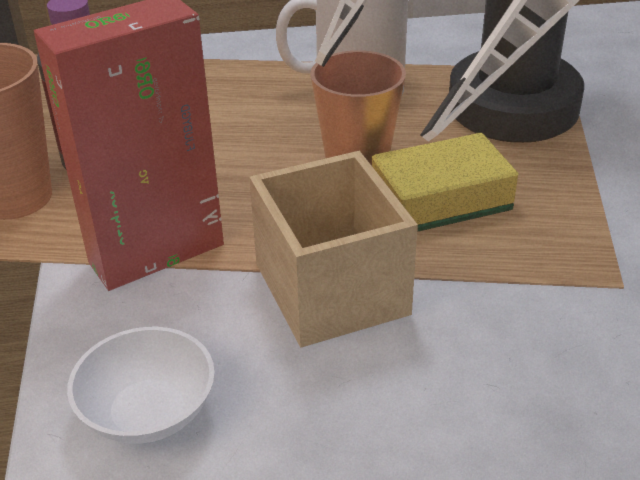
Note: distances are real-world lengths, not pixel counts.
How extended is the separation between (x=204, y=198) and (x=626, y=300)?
30.1cm

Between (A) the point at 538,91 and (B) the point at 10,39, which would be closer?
(A) the point at 538,91

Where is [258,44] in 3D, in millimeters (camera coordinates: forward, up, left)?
(925, 201, 63)

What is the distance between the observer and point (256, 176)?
0.60 meters

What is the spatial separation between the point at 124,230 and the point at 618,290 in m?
0.34

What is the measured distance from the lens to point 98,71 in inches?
21.07

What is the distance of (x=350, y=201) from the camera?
640 millimetres

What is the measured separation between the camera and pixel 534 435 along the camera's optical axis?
0.53 meters

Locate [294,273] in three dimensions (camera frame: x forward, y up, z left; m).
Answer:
(0.550, -0.021, 0.016)

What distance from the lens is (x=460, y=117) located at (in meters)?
0.78

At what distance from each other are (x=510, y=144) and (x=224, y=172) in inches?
9.62

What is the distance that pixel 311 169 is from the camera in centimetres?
61.0

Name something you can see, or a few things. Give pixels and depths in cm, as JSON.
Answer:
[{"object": "sponge", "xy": [449, 180], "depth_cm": 66.6}, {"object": "bowl", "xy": [141, 384], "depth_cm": 55.9}]

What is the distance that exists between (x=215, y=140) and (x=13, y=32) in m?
1.75

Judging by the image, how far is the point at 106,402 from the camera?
0.55 meters

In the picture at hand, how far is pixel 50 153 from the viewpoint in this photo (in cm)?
76.9

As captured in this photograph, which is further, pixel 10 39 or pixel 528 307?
pixel 10 39
